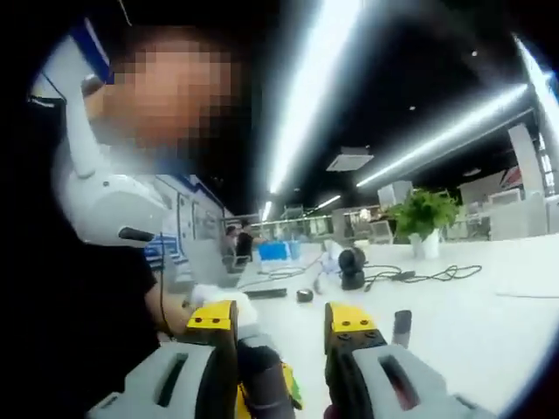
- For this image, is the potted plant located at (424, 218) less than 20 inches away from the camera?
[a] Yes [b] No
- b
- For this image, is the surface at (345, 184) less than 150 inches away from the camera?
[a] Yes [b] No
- b
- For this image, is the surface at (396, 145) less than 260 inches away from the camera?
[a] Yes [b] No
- a
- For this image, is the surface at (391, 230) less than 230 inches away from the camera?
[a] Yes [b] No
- a
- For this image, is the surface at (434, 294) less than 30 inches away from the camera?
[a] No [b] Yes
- b
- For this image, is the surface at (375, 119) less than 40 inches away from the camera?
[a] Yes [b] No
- b
